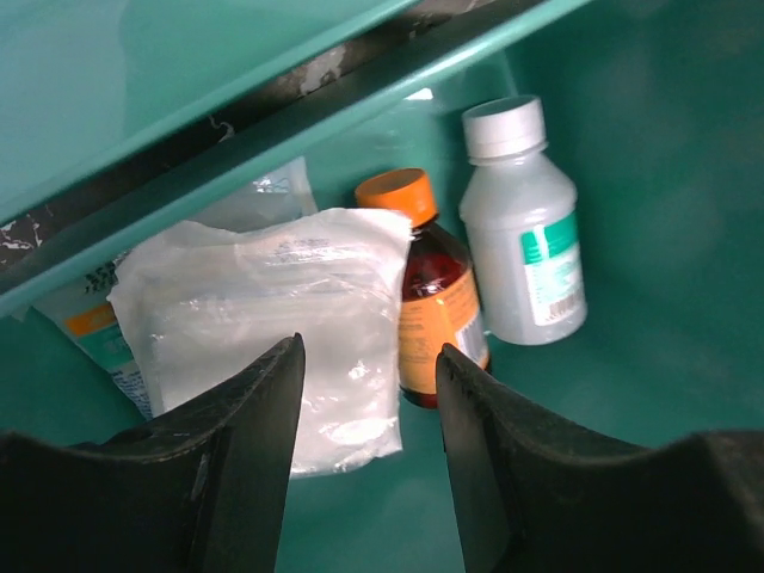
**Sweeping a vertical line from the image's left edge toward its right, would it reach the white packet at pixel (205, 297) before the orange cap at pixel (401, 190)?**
Yes

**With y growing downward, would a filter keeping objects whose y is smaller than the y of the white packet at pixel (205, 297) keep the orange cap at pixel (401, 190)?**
Yes

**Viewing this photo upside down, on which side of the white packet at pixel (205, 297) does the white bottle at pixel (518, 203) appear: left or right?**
Left

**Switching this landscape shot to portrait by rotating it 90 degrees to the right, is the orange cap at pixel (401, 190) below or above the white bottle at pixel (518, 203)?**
Above

